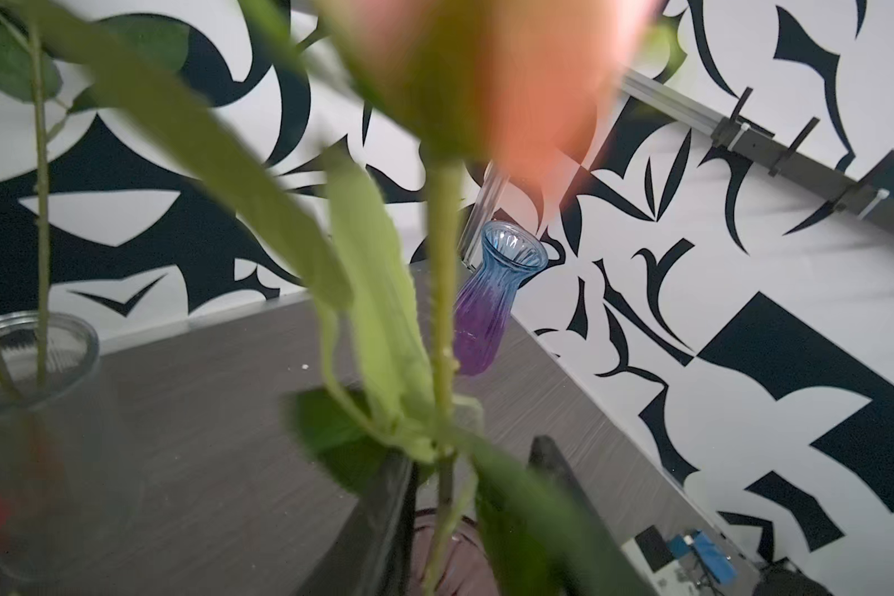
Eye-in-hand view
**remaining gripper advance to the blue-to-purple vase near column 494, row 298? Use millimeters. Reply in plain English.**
Projected onto the approach axis, the distance from the fingertips to the blue-to-purple vase near column 494, row 298 comes to 388 millimeters.

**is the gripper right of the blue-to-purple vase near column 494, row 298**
Nope

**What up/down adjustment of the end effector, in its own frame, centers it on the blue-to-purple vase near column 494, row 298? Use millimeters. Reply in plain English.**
The up/down move of the end effector in its own frame that lines it up with the blue-to-purple vase near column 494, row 298 is 214 millimeters down.

